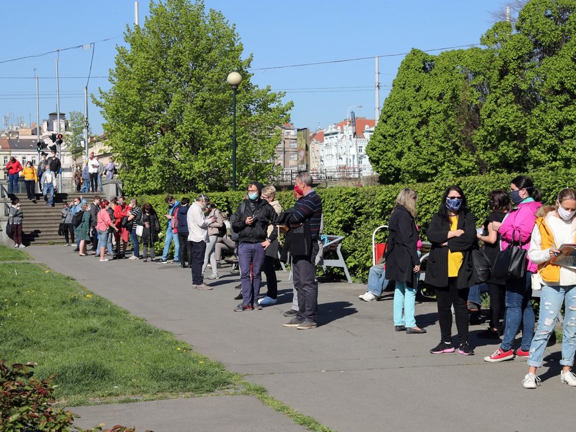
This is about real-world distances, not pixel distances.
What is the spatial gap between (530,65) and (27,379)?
3583 cm

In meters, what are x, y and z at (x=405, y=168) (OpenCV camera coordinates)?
(7.12, -2.88, 46.66)

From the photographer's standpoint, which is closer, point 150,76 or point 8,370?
point 8,370

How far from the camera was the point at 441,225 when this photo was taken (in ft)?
26.8

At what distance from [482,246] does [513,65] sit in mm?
30712

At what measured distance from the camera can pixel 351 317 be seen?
10641mm

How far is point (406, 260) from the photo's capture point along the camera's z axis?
9.09 metres

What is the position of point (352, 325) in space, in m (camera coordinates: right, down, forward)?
(0.83, 1.42, 9.97)

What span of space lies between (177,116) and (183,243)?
51.3 feet

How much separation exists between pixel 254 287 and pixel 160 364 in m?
4.32

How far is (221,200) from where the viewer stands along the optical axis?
20282 mm

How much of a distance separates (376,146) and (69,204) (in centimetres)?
2529

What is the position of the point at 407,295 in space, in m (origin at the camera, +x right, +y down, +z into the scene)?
(1.44, 0.96, 9.27)

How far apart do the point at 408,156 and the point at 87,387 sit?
137 feet

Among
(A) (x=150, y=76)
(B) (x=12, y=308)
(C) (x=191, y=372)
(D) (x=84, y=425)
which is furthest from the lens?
(A) (x=150, y=76)

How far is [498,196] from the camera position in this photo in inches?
348

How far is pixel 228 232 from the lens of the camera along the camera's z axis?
62.3 feet

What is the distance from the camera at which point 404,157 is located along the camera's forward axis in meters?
47.2

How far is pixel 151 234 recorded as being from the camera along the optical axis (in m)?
20.6

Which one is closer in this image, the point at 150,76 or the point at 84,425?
the point at 84,425

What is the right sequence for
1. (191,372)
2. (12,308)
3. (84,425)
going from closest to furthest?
1. (84,425)
2. (191,372)
3. (12,308)

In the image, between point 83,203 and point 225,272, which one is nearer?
point 225,272

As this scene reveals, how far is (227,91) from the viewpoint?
33.4m
